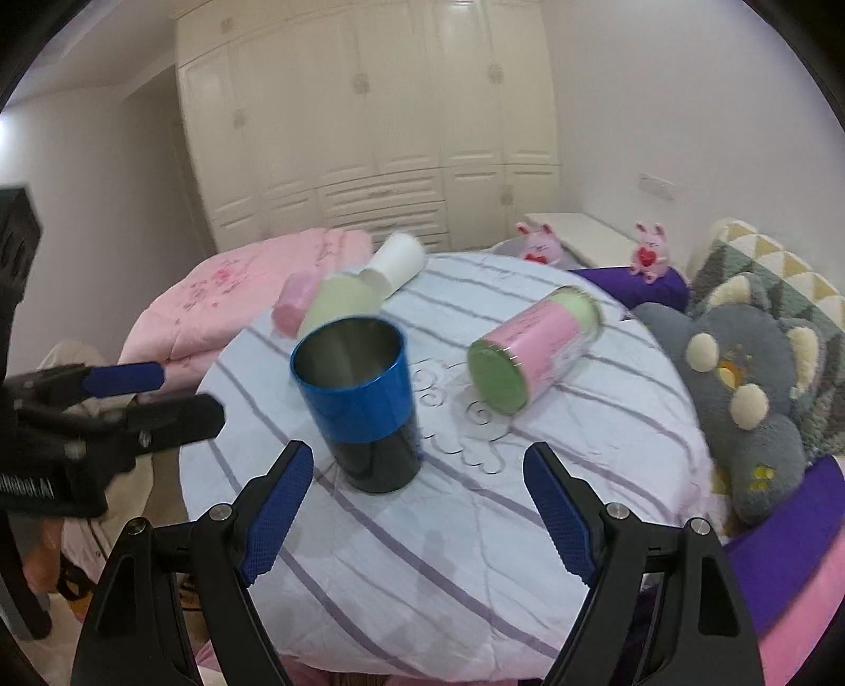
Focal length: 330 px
**The pink-green can is how far from the camera in centimetres?**
It's roughly 21.9 centimeters from the lens.

**Grasp planning: width of the cup at pixel (x=350, y=372) in centimetres?**
5.4 centimeters wide.

